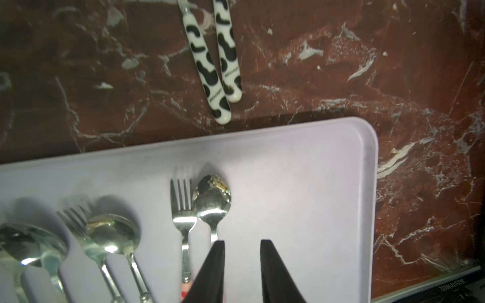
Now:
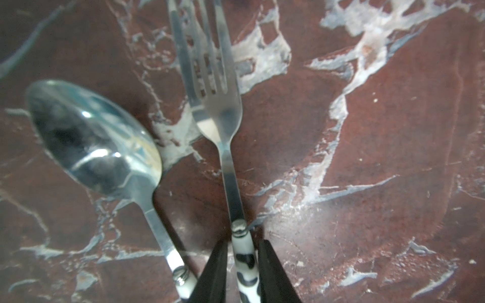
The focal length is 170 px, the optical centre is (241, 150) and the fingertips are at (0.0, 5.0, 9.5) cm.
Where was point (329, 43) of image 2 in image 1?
out of view
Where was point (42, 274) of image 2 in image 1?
out of view
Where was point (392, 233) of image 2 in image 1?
[330, 17]
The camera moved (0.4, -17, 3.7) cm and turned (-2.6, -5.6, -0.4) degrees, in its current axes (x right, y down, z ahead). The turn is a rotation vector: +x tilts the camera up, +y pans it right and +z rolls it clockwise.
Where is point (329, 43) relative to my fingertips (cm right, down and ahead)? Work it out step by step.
Same point in image 1: out of view, so can't triangulate
Depth ≈ 7.7 cm
Right of the camera ≈ 4.0 cm
Down from the camera ≈ -4.6 cm
Offset = (right, down, depth) − fingertips = (4.0, -4.6, 7.7) − (0.0, 5.0, 9.5) = (4.0, -9.6, -1.8) cm
Would closing now pinch that exact spot? no
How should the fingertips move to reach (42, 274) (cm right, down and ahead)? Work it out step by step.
Same point in image 1: out of view, so can't triangulate
Depth ≈ 9.2 cm
Right of the camera ≈ -10.9 cm
Down from the camera ≈ 6.3 cm
Offset = (right, down, depth) − fingertips = (-10.9, 6.3, 9.2) − (0.0, 5.0, 9.5) = (-10.9, 1.3, -0.3) cm
Would closing now pinch that exact spot? no
